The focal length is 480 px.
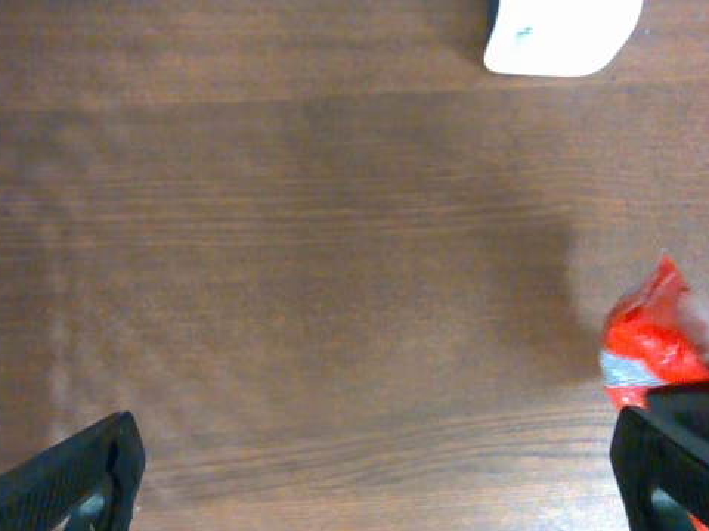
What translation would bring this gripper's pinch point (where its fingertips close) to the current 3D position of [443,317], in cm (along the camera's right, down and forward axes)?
(5.9, 0.3, 24.3)

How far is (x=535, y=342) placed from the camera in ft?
1.102

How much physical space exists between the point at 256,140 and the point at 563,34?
222mm

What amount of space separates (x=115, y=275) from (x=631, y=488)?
0.340 m

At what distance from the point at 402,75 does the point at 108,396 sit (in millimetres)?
308

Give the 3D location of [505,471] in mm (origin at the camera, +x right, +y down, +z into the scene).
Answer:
(106, 144, 328)

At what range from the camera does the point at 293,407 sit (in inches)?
13.17

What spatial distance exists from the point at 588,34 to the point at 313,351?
0.282m

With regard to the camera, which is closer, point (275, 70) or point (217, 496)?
point (217, 496)

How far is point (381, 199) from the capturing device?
346mm

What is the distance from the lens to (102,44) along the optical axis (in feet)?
1.178

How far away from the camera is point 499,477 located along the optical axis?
1.077 feet

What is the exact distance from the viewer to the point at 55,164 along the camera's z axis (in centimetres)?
35.1

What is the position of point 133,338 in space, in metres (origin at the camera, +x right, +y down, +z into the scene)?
(-0.152, 0.051, 0.340)

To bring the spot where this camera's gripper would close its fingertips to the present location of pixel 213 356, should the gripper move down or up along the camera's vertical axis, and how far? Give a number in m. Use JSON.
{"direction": "down", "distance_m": 0.029}

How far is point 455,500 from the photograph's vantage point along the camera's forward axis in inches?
12.89

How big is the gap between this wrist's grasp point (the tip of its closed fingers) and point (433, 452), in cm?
25.9

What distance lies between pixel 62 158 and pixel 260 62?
0.157 metres

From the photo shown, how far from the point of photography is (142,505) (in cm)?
33.0

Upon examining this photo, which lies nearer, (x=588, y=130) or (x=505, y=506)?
(x=505, y=506)

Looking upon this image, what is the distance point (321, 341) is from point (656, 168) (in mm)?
280

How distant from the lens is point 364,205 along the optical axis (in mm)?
346

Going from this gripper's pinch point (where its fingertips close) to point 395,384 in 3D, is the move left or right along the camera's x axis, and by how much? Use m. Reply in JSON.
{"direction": "right", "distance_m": 0.024}

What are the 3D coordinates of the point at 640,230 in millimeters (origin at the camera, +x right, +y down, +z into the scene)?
(212, -26, 342)
